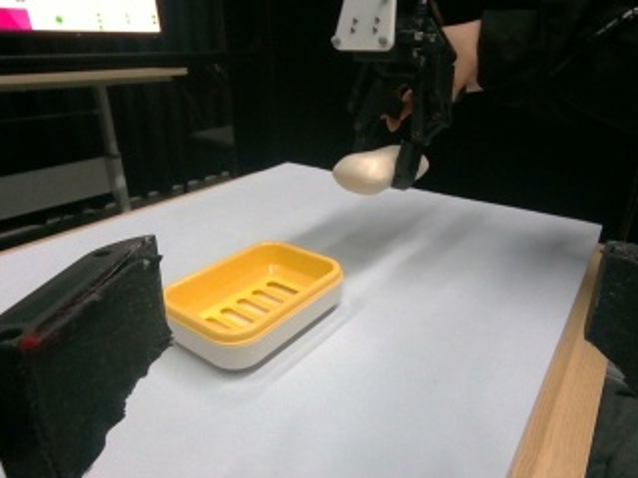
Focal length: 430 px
Tell me the distance from the viewpoint to the soap @ x=367, y=168. (Unit: m) Digits only.
0.350

Tell me the distance between the soap @ x=367, y=168 and the dish @ x=254, y=299. (Unit: m) Digits only.
0.143

Please tell me the depth of the dish @ x=254, y=299 as seen from the camera. (Unit: m) Digits only.
0.363

Need to know how much deeper pixel x=345, y=226 is than pixel x=477, y=291. (Unit: m) Digits only.
0.141

Between pixel x=413, y=425 and pixel x=389, y=319, which is further from where the shot was taken?
pixel x=389, y=319

Depth-wise, which is further back, pixel x=327, y=82 or pixel x=397, y=325?
pixel x=327, y=82

i need the depth for pixel x=421, y=367
(Unit: m) Digits only.
0.298

